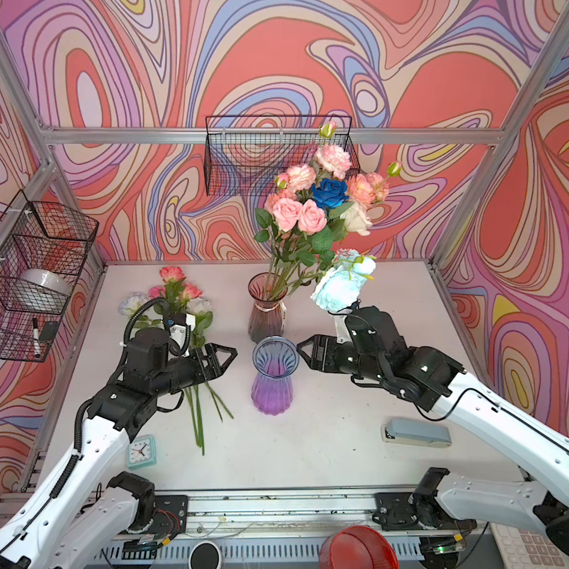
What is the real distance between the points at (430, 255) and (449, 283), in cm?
12.5
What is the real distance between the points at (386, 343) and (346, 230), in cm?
30.5
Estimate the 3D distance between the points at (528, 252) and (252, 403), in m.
0.775
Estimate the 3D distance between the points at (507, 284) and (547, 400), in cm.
30.3
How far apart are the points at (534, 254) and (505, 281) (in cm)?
11.5
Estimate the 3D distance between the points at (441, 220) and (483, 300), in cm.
30.5
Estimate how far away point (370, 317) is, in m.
0.544
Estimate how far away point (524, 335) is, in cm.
87.7
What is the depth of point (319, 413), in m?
0.893
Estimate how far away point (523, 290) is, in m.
0.886
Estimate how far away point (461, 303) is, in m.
1.158
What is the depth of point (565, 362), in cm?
75.4
